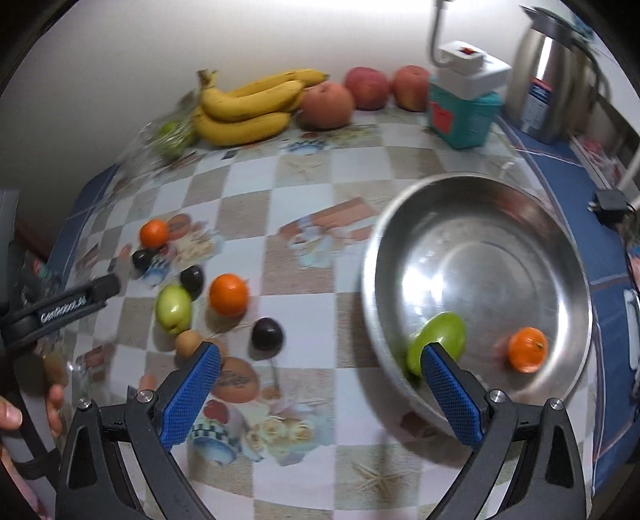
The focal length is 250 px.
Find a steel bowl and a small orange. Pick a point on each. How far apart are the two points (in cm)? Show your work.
Steel bowl: at (467, 244), depth ≈ 19.9 cm
Small orange: at (227, 291), depth ≈ 18.6 cm
Gap across the image ≈ 21.7 cm
Depth gap = 19.9 − 18.6 = 1.3 cm
Straight-line distance = √(gap across the image² + depth gap²) = √(21.7² + 1.3²) = 21.7 cm
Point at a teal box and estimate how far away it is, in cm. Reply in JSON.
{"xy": [463, 123], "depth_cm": 21.5}
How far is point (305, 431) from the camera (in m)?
0.160
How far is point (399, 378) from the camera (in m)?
0.137
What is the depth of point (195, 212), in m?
0.273
